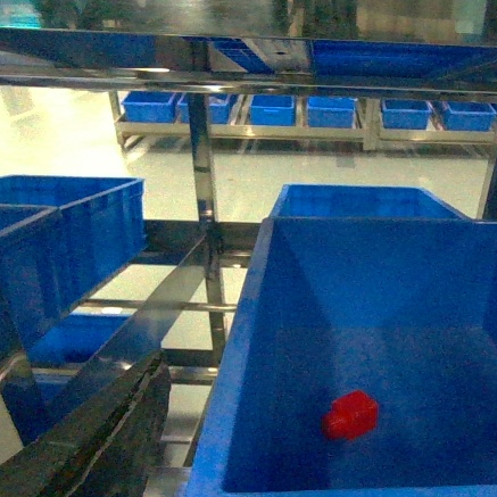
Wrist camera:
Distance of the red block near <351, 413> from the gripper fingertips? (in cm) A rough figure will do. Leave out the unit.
38
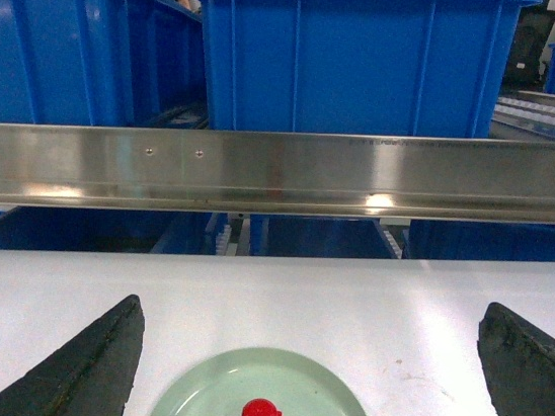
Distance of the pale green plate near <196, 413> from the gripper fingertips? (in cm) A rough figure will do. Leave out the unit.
30
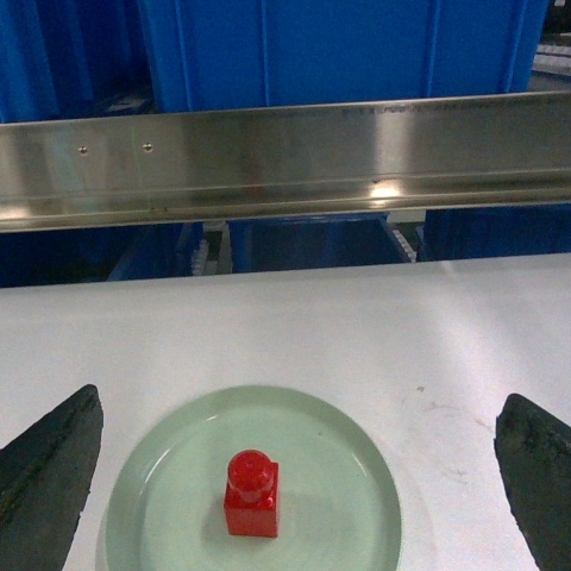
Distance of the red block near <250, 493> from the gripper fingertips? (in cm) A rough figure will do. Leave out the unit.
19
